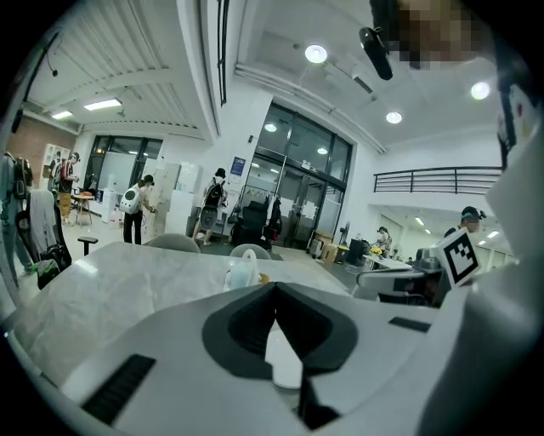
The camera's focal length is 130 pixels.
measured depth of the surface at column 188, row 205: 233 cm
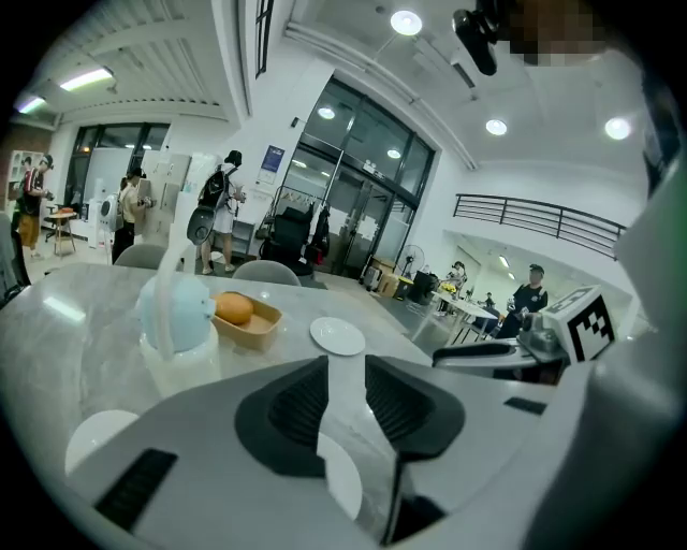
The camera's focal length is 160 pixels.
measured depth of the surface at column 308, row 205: 280 cm
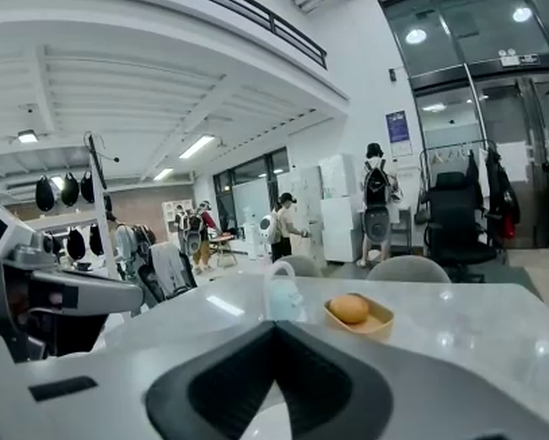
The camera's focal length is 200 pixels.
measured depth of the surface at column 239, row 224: 513 cm
